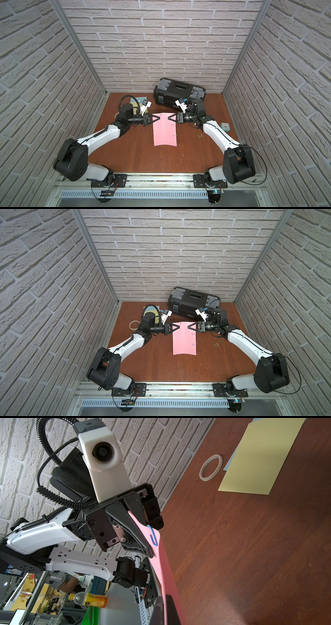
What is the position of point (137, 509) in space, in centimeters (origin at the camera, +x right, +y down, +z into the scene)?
(-3.5, -1.4, 17.8)

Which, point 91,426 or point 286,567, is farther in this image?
point 286,567

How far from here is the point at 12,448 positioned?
1.716ft

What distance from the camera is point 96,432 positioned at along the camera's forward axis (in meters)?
0.152

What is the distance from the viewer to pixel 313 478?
9.77 inches

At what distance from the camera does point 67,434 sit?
0.546m

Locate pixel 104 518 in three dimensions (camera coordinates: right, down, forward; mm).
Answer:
(-83, -4, 192)

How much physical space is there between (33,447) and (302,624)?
2.856ft

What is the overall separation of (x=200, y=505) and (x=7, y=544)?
52.5cm

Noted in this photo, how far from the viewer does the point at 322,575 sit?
0.651 ft

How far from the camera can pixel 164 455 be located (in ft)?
2.229

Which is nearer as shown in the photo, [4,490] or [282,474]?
[282,474]

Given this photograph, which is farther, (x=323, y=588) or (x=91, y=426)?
(x=323, y=588)

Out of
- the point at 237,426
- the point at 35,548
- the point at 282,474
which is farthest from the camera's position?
the point at 237,426

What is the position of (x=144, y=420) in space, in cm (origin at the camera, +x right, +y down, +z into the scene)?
(-9.0, -39.8, 60.1)

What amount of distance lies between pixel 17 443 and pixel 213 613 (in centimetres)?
82.3

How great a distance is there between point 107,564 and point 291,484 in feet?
1.759

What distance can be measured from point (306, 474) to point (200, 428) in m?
0.538

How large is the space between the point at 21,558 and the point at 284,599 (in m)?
0.566

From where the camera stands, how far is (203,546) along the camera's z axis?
0.395 metres

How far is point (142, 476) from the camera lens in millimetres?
690

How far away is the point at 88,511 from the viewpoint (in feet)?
0.611

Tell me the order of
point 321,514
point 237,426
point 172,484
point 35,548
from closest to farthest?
point 321,514 < point 35,548 < point 237,426 < point 172,484
